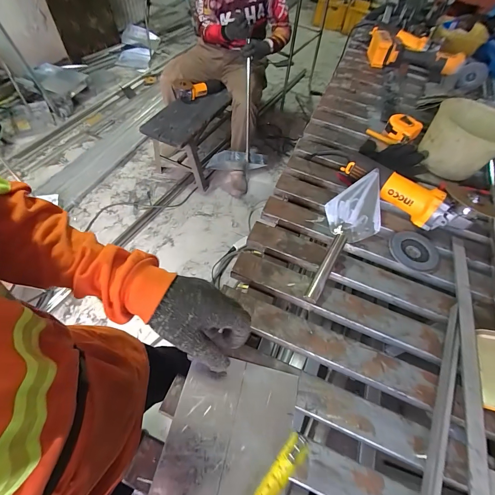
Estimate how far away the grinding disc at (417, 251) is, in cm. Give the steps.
Edges: (389, 239), (438, 264)
Physical size across the line of sight ≈ 10.7 cm
Size in the image = √((438 − 389)² + (264 − 239)²) = 55 px
Focal length ≈ 280 px
Depth = focal length × physical size ÷ size in the image = 280 × 10.7 ÷ 55 = 54.5 cm
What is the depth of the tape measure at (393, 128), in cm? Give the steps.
Edges: (365, 133), (423, 125)
Physical size across the line of sight ≈ 15.2 cm
Size in the image = √((423 − 365)² + (133 − 125)²) = 59 px
Depth = focal length × physical size ÷ size in the image = 280 × 15.2 ÷ 59 = 72.1 cm
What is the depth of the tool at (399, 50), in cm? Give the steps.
Edges: (367, 46), (465, 61)
Physical size across the line of sight ≈ 34.2 cm
Size in the image = √((465 − 367)² + (61 − 46)²) = 99 px
Depth = focal length × physical size ÷ size in the image = 280 × 34.2 ÷ 99 = 96.7 cm
